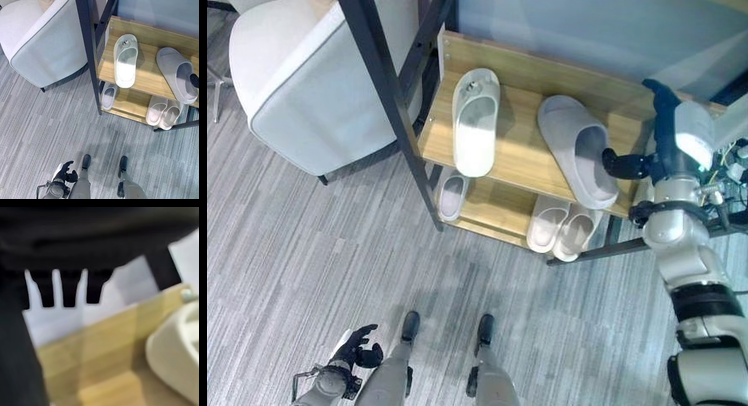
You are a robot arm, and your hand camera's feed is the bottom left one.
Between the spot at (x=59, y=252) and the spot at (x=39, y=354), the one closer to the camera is the spot at (x=59, y=252).
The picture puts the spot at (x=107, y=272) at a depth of 104 millimetres.
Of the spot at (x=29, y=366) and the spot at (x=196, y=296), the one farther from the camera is the spot at (x=196, y=296).
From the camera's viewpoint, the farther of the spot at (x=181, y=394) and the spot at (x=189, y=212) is the spot at (x=181, y=394).
